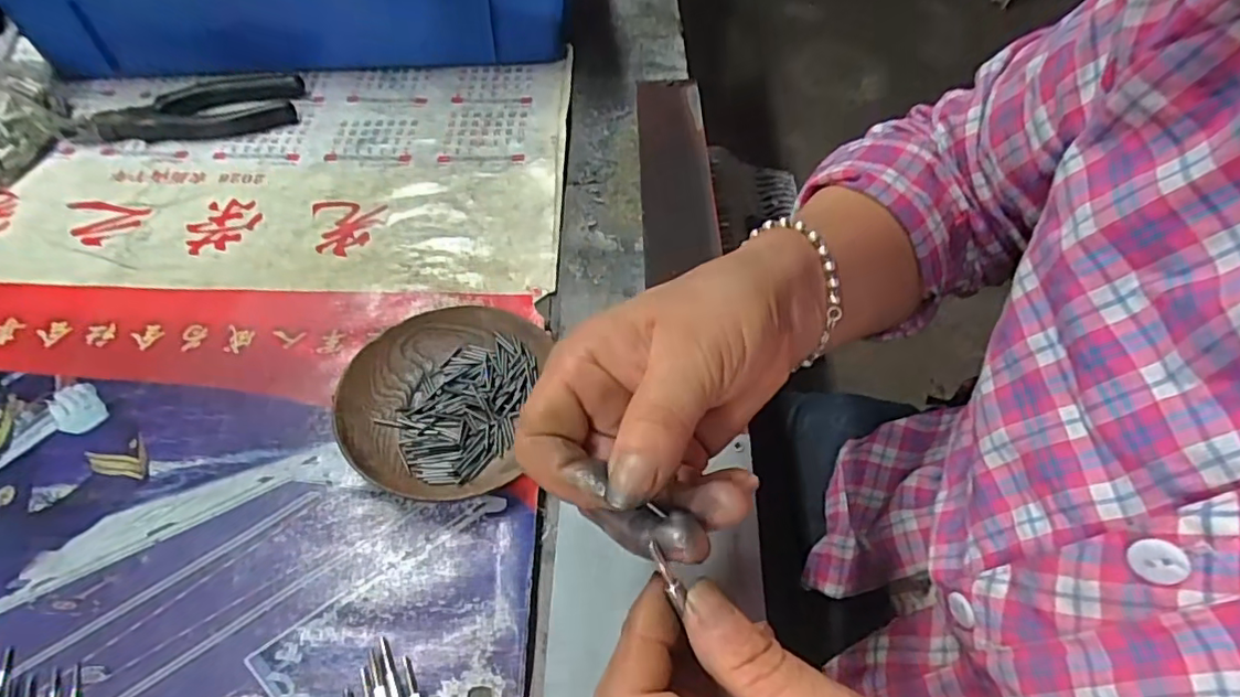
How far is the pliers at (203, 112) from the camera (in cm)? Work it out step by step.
Edge pixels: (79, 119), (303, 96)
True size across the line of sight ≈ 16.7 cm
Size in the image = sqrt((303 - 79)^2 + (119 - 96)^2) = 225 px
Focal length ≈ 640 px
Distance from the camera = focal length * true size / size in the image = 640 * 16.7 / 225 = 47.5 cm
